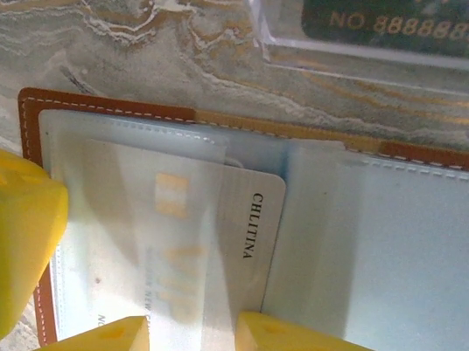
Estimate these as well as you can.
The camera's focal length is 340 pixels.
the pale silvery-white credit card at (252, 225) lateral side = right
